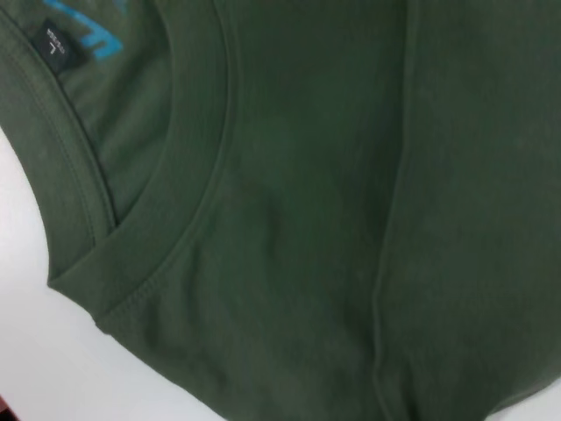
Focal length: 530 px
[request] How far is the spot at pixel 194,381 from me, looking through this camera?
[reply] 21.0 cm
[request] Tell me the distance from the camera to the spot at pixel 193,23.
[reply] 20.4 cm
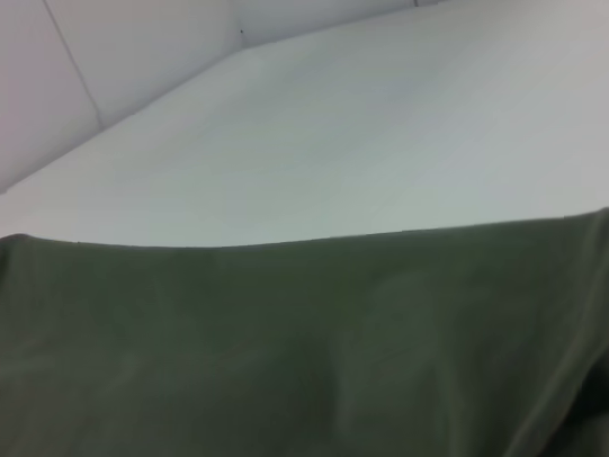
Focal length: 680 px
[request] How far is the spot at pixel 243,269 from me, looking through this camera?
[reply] 43.7 cm
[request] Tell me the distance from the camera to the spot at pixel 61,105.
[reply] 103.0 cm
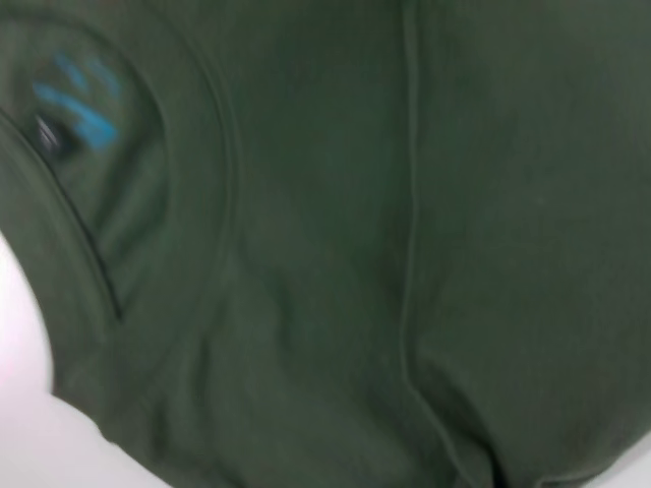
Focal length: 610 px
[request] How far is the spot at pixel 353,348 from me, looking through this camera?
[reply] 21.9 cm
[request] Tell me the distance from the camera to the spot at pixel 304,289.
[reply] 22.2 cm
